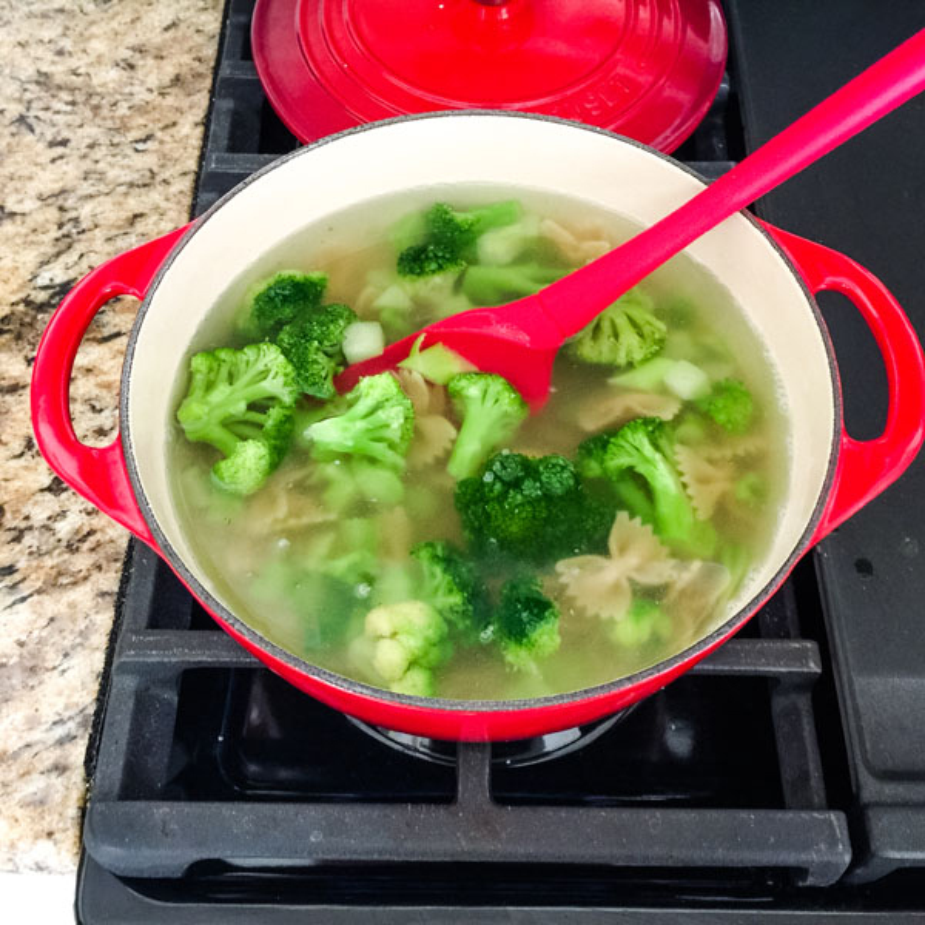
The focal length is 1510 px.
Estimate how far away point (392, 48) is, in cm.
69.4
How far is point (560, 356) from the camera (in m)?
0.644
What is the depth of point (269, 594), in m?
0.580
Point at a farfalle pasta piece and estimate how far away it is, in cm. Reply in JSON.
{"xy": [615, 569], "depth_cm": 58.8}
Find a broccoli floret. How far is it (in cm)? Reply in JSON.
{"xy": [531, 509], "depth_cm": 58.6}
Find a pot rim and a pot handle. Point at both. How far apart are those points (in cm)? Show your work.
Pot rim: pixel (446, 702), depth ≈ 49.2 cm
Pot handle: pixel (56, 383), depth ≈ 54.1 cm
Difference in the image plane ≈ 17.6 cm
Depth difference = 54.1 - 49.2 = 4.9 cm
Straight-line distance = √(difference in the image plane² + depth difference²) = √(17.6² + 4.9²) = 18.3 cm
